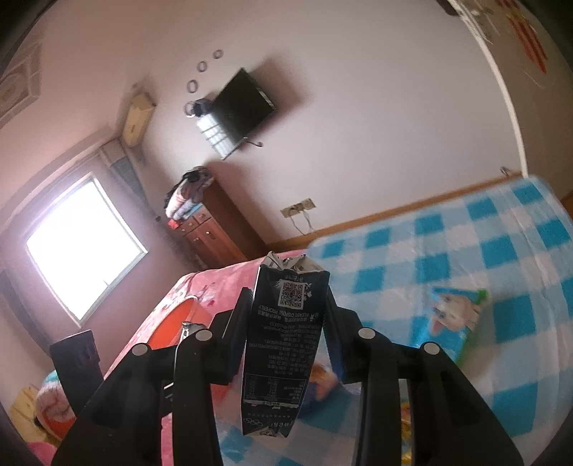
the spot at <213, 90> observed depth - 1445 mm.
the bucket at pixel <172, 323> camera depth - 455 mm.
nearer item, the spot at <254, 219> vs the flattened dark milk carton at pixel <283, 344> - The flattened dark milk carton at pixel <283, 344>.
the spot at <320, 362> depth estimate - 281 mm.
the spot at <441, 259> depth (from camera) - 288 mm.
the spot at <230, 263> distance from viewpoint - 2457 mm.
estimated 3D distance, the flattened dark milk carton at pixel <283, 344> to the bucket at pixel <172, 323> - 473 mm.
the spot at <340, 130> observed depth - 1287 mm.
